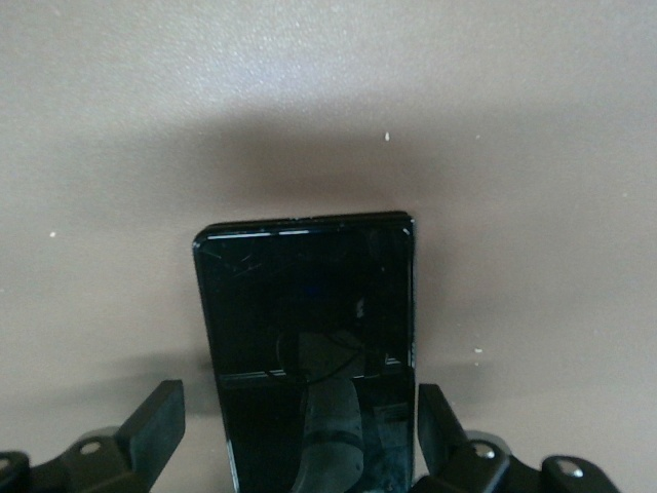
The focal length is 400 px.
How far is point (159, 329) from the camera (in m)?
0.145
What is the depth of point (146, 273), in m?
0.138
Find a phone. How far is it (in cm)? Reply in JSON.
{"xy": [309, 298], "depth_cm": 13.0}
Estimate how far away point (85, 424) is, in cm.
15.8
